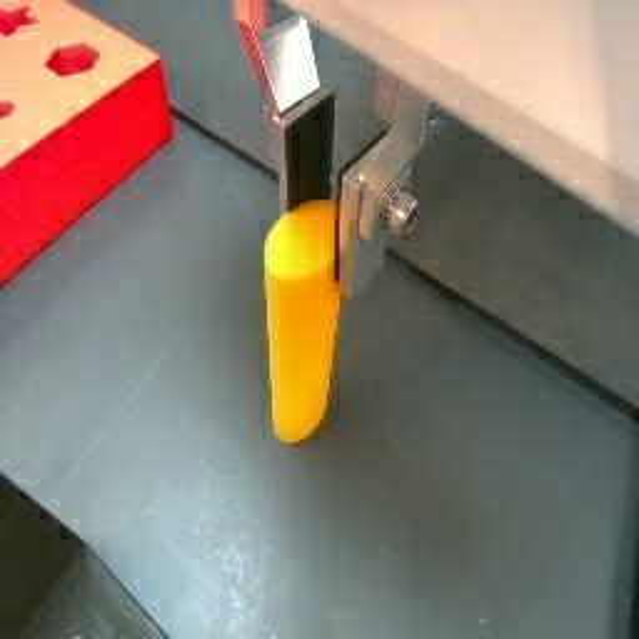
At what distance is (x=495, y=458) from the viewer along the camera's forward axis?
0.688 feet

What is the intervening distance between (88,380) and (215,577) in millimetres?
110

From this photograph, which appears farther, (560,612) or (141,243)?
(141,243)

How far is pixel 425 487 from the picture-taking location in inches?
7.88

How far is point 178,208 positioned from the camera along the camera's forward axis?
11.11 inches

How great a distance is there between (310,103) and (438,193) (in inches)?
5.75

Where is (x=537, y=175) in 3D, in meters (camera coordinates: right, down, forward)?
(0.133, -0.064, 0.228)

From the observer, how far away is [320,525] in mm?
189

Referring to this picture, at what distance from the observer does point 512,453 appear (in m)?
0.211

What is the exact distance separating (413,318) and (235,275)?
4.60 inches

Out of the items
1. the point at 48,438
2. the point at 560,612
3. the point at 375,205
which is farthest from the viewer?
the point at 48,438

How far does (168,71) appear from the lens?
1.068 ft

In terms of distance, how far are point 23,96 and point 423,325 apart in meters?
0.279

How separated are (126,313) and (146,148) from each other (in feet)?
0.379

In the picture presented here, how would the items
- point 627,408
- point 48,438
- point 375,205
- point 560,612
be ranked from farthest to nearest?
point 627,408 → point 48,438 → point 560,612 → point 375,205

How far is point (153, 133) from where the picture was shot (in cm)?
30.1

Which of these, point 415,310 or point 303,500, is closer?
point 303,500

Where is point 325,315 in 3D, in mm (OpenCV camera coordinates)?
(5, -1, 153)

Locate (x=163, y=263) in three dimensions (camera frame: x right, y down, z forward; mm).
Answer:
(-99, -28, 257)

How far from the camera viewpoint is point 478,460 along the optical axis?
20.9 centimetres

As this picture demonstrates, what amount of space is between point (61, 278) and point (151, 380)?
8.8 cm

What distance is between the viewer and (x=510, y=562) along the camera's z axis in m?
0.186

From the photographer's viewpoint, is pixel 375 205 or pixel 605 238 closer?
pixel 375 205
